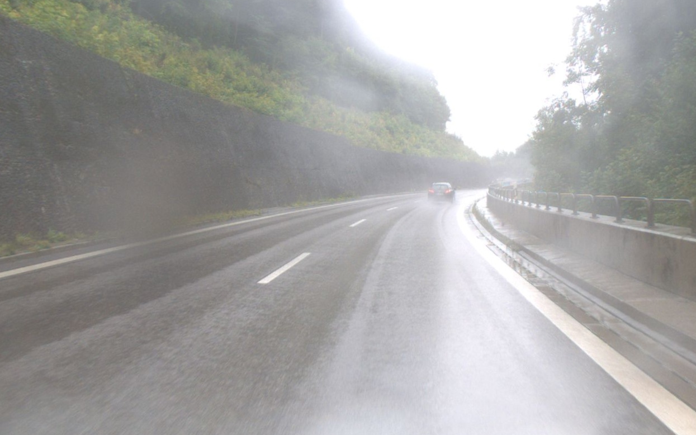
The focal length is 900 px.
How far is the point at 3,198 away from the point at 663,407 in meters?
15.2

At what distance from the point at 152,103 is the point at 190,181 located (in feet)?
9.91

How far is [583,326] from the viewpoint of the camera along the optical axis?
9721 millimetres

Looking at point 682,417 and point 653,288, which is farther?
point 653,288

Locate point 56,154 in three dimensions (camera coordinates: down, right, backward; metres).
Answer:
(-1.42, -6.83, -21.70)

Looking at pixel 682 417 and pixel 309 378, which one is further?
pixel 309 378

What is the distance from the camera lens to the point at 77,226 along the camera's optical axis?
70.2ft

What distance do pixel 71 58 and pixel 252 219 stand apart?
1168 cm

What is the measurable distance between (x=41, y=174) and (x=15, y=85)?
207cm

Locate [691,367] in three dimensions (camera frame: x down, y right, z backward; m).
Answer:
(1.21, 2.92, -7.55)

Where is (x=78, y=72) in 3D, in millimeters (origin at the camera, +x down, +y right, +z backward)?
(-3779, -7331, -25051)

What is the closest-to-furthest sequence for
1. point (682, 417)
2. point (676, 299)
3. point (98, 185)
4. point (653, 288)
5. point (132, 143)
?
point (682, 417) < point (676, 299) < point (653, 288) < point (98, 185) < point (132, 143)

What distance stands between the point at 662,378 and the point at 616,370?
0.40m

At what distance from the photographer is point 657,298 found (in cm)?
1049

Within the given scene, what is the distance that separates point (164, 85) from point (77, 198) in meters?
12.5

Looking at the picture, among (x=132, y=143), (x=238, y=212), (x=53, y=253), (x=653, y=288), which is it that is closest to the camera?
(x=653, y=288)

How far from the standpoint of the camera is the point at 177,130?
33.6m

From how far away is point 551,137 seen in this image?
49691mm

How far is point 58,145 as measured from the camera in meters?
22.2

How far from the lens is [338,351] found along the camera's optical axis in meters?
8.22

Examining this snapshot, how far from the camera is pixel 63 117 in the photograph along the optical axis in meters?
23.0

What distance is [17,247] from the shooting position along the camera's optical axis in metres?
16.8

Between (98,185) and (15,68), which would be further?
(98,185)
